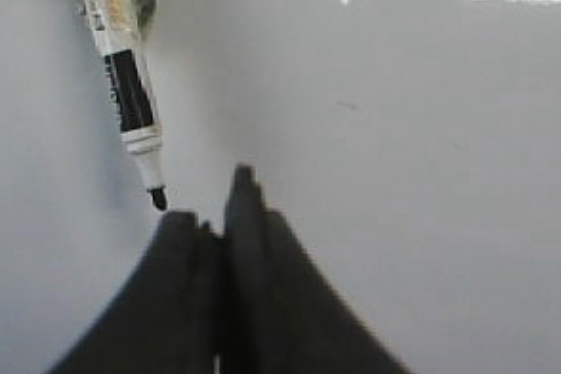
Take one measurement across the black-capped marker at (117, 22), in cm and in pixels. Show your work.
Actual span ≈ 1.6 cm
Opposite edges: (91, 29), (135, 18)
Span in the image = √((135 - 91)² + (29 - 18)²) = 45 px
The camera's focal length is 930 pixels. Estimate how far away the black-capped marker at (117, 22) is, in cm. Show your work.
Distance = focal length × actual span / span in the image = 930 × 1.6 / 45 = 33.1 cm
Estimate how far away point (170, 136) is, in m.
0.359
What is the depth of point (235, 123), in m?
0.357
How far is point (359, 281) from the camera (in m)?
0.354
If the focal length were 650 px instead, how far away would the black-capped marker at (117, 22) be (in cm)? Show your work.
Distance = focal length × actual span / span in the image = 650 × 1.6 / 45 = 23.1 cm
